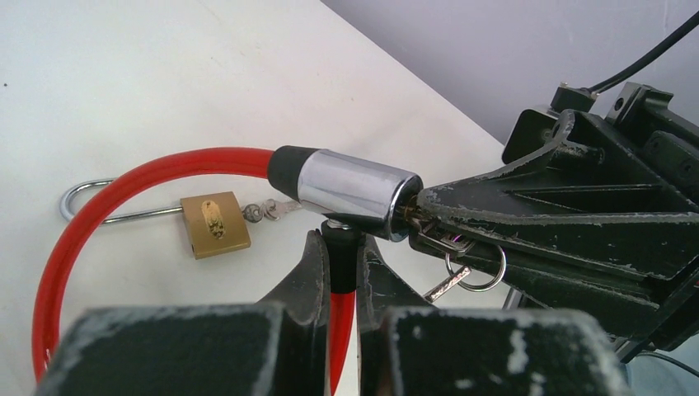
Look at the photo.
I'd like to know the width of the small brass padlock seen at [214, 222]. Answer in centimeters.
about 4.4 centimeters
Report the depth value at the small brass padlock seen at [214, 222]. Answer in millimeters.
about 297 millimeters
